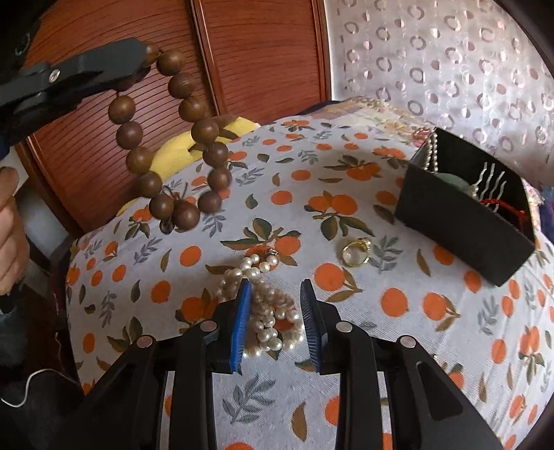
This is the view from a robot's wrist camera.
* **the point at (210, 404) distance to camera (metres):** 0.046
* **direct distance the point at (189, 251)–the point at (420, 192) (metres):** 0.195
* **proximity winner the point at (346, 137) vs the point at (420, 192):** point at (420, 192)
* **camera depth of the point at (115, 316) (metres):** 0.138
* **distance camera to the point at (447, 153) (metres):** 0.173
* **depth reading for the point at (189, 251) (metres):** 0.176
